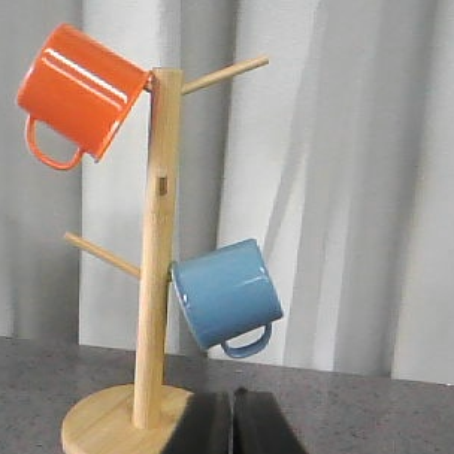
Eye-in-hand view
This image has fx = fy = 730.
Scanning the photo from top to bottom, which of the wooden mug tree or the cup would you reach last?
=> the wooden mug tree
In a mirror-image copy of the picture, is the wooden mug tree farther right than the cup?
=> yes
Turning the camera which way, right or left, would succeed in moving the wooden mug tree toward the centre of the frame?
=> left
